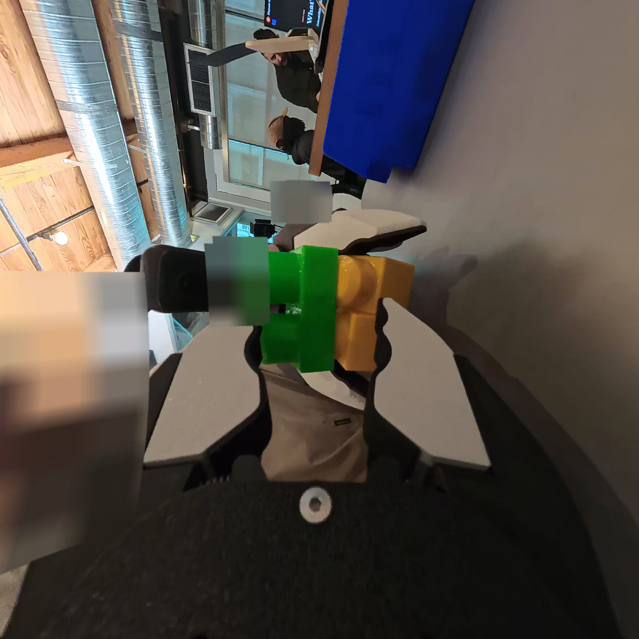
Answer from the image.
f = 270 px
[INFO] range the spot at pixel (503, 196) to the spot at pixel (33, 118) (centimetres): 383
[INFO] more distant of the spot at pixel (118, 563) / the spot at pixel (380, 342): spot at pixel (380, 342)
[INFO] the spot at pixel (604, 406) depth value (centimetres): 8
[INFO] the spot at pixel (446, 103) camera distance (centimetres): 24
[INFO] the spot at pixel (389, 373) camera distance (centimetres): 8
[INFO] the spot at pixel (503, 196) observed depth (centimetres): 14
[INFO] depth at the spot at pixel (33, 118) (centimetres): 236
